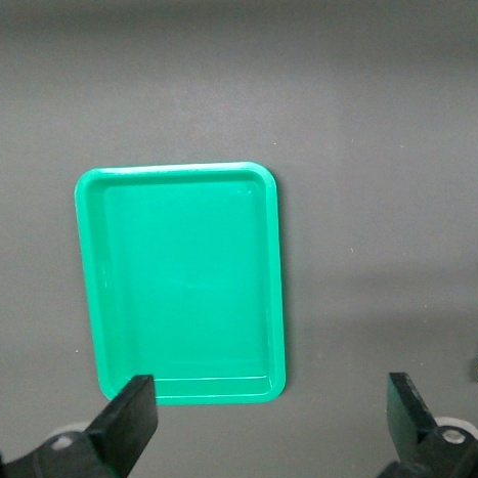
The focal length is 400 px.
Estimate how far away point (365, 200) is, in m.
0.536
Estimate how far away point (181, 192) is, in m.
0.538
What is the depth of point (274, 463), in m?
0.606
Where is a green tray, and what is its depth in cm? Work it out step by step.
Pixel: (179, 240)
Endpoints: (174, 165), (186, 404)
Size in pixels = √((186 - 174)² + (404 - 165)²) = 239 px
Real size ≈ 33.3 cm
Distance = focal length · real size / size in pixels = 400 · 33.3 / 239 = 55.7 cm
